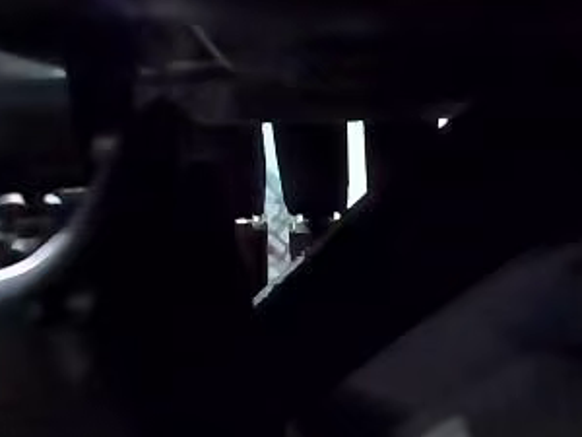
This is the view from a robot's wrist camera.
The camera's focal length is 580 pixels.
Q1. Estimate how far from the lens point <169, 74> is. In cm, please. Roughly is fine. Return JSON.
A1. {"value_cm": 6}

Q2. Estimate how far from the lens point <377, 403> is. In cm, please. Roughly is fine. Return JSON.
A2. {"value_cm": 7}

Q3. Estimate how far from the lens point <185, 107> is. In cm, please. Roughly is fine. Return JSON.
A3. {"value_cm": 7}

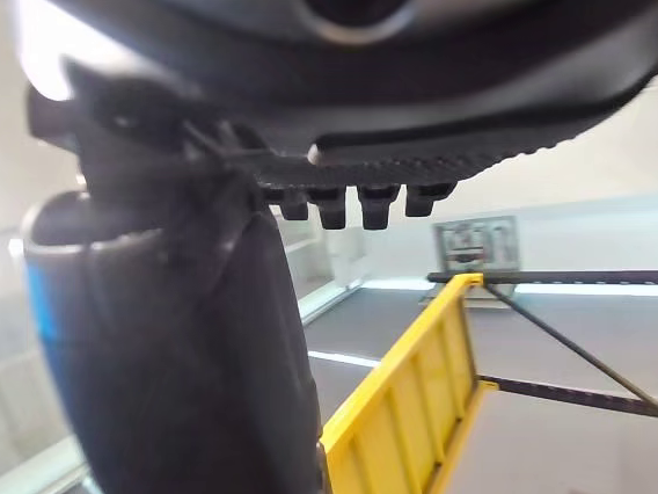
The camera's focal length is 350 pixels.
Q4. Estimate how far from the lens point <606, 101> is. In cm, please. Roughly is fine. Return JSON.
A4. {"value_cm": 6}

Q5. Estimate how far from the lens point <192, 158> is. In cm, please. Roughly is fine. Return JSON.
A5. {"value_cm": 6}

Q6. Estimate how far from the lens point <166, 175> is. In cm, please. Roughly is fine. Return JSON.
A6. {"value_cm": 6}

